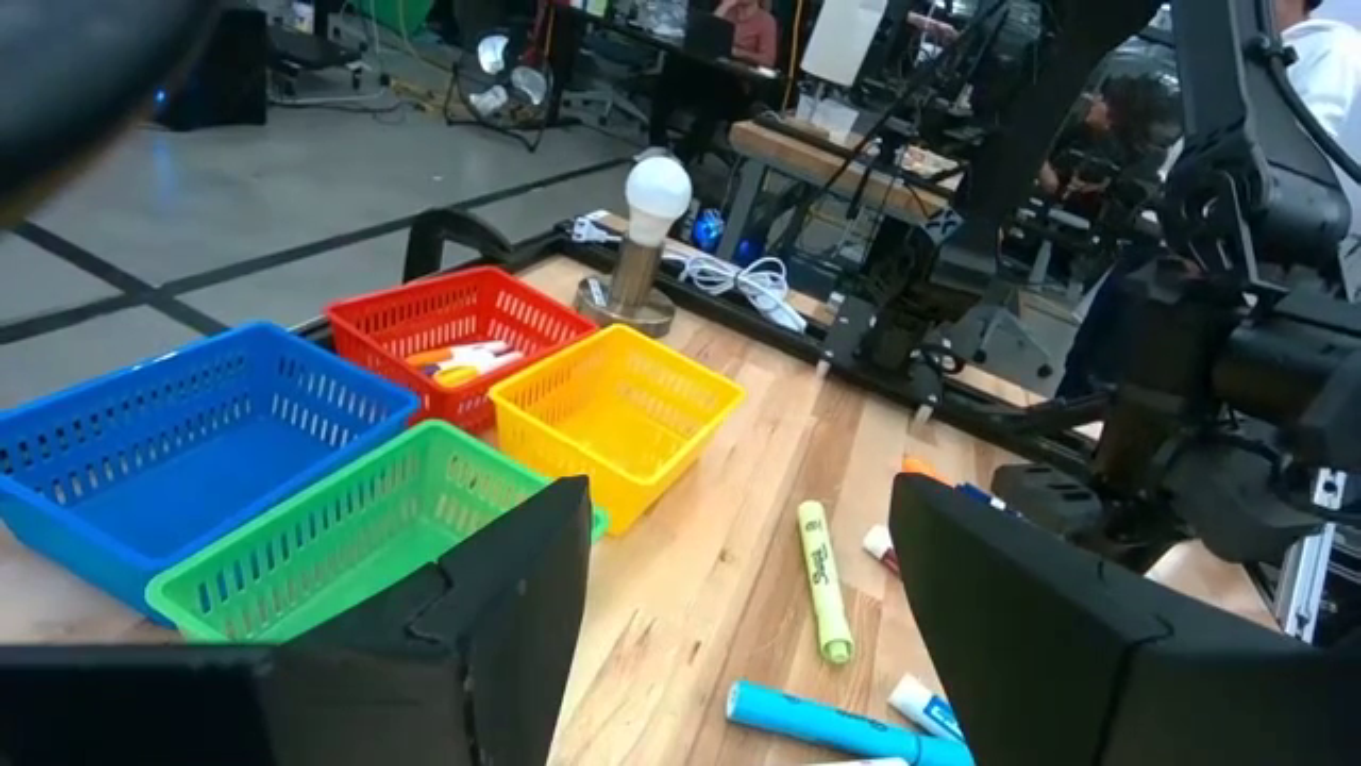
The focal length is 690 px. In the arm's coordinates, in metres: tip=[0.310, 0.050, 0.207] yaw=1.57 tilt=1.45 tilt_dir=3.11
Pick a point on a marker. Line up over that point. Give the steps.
Marker: at (824, 584)
Where the gripper would land: below the image
Gap right in the image: about 0.125 m
Gap up in the image: about 0.223 m
Image right, in the arm's axes = (cos(yaw), sin(yaw)) = (cos(1.57), sin(1.57)) = (0.001, 1.000)
Image up, in the arm's axes = (-sin(yaw), cos(yaw)) = (-1.000, 0.001)
Move = gap right * image right + gap up * image up = 0.125 * (0.001, 1.000) + 0.223 * (-1.000, 0.001) = (-0.223, 0.125) m
Target = tip + move = (0.310, 0.050) + (-0.223, 0.125) = (0.087, 0.175) m
Length of the move = sqrt((-0.223)^2 + 0.125^2) = 0.256 m
Lined up already (within 0.02 m)? 0.256 >= 0.02, so no
